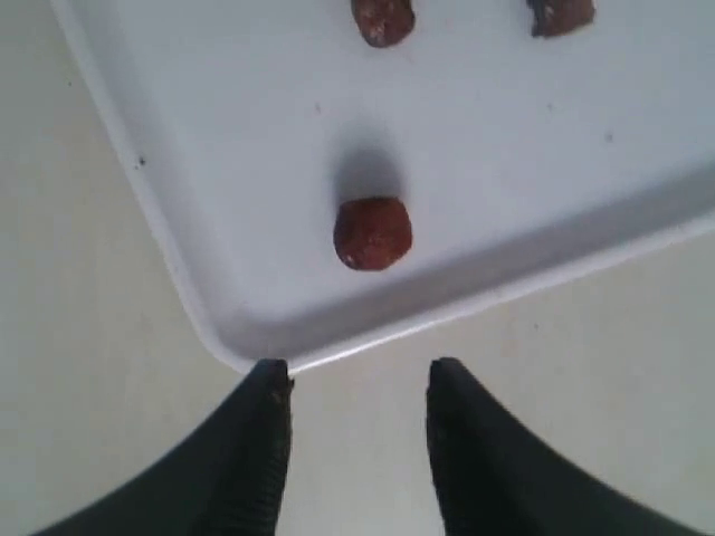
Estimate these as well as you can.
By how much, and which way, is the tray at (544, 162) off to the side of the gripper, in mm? right 70 mm
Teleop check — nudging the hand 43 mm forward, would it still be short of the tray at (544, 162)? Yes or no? yes
